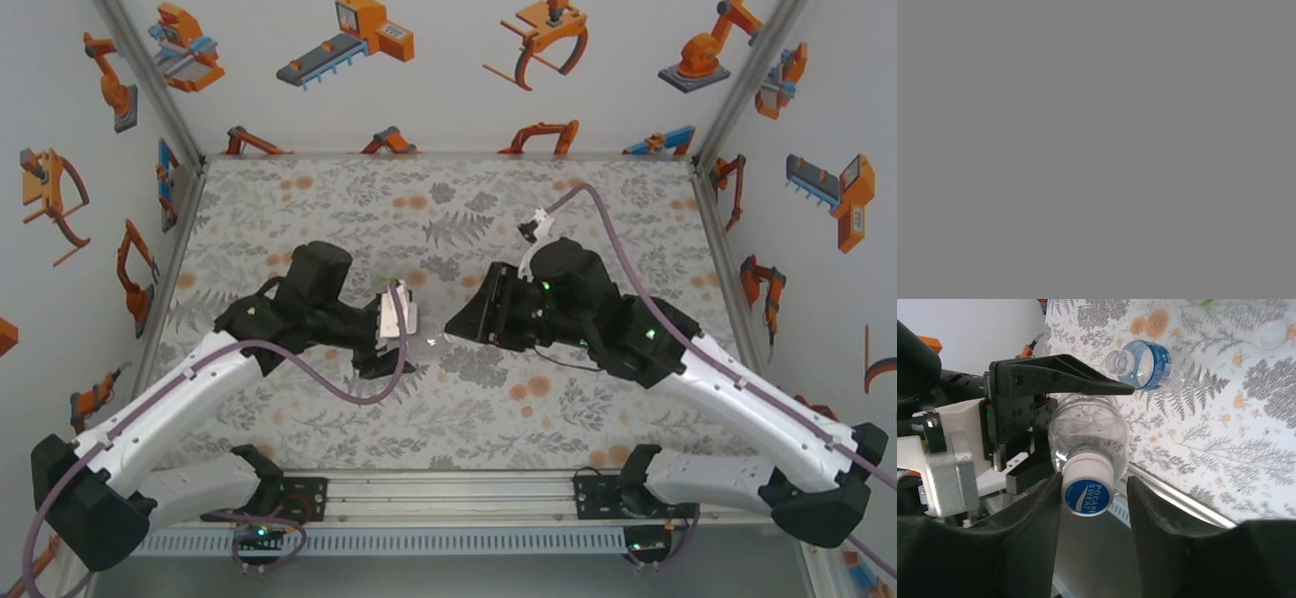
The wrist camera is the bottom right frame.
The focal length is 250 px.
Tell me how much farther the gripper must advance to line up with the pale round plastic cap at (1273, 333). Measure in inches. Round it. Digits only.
9

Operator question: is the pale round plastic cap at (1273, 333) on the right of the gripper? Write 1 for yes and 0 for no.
1

